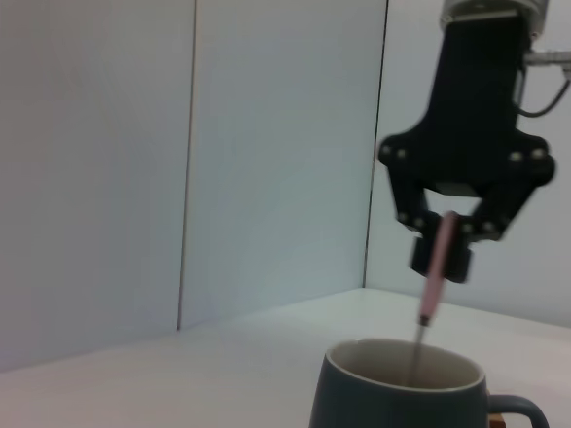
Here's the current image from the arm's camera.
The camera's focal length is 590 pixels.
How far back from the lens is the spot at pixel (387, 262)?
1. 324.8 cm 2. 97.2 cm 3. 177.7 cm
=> 2
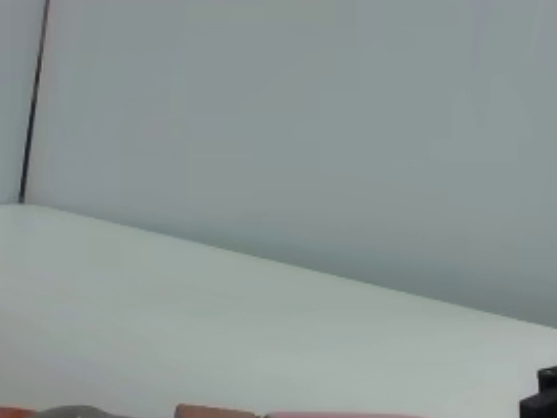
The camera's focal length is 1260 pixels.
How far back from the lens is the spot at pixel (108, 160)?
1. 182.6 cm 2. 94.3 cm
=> 2
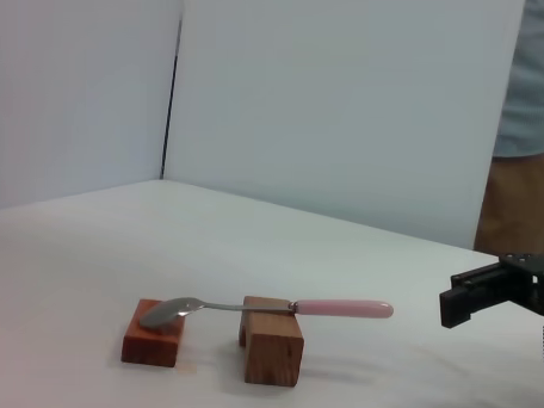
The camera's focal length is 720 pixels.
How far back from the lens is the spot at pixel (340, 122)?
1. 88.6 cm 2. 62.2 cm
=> 1
